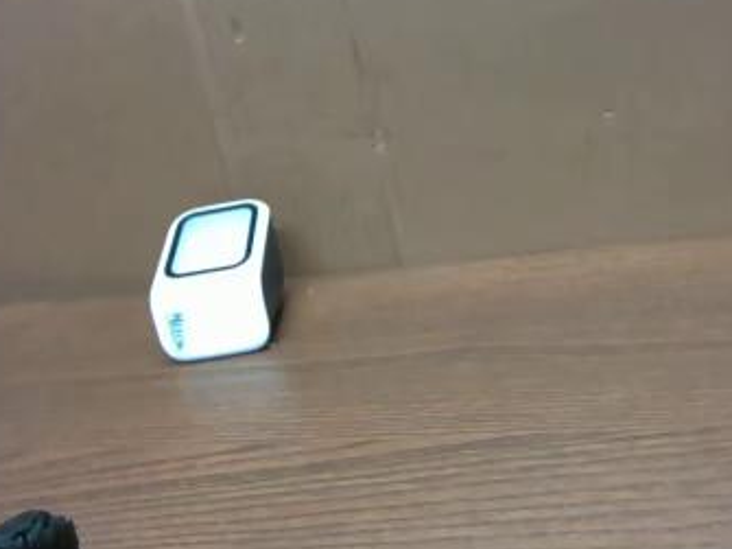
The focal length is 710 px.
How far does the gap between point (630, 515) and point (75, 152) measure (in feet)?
1.981

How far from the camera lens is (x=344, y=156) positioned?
639 millimetres

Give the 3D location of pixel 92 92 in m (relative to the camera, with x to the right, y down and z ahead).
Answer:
(-0.250, -0.167, 0.675)

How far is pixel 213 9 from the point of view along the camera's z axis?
24.06 inches

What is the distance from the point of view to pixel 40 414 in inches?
21.71

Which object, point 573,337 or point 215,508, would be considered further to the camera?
point 573,337

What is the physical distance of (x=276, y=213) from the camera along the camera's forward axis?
2.234 ft

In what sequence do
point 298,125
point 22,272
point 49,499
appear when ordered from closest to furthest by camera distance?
point 49,499, point 298,125, point 22,272

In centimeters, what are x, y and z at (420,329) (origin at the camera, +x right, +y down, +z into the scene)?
(4.3, 4.2, 54.5)

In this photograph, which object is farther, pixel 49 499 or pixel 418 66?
pixel 418 66

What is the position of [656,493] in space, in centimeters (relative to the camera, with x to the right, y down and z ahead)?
(14.4, 10.8, 33.8)

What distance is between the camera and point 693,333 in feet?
1.499

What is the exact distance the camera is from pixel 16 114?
0.708 m

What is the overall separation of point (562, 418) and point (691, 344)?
0.366 ft

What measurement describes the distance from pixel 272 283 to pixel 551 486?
0.307 metres

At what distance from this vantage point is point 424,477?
389mm

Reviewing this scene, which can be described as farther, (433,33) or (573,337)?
(433,33)

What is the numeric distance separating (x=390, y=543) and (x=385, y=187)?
36.1 centimetres

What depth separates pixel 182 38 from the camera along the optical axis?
629 millimetres

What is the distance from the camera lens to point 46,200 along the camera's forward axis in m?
0.744

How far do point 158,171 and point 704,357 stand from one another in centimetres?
51.0

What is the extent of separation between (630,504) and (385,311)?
287 millimetres

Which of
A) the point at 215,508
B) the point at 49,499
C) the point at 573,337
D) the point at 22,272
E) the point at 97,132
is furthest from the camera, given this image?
the point at 22,272
